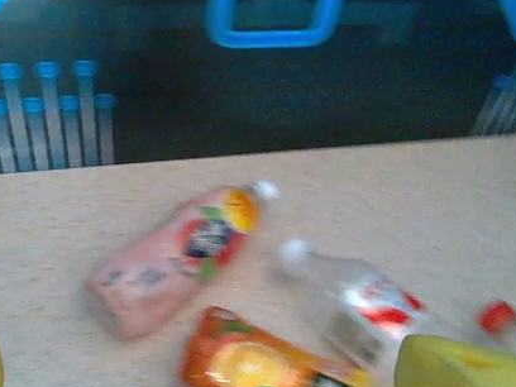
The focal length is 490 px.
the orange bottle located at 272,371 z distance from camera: 33.0 cm
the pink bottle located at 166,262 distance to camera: 40.4 cm
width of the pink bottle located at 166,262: 6.7 cm
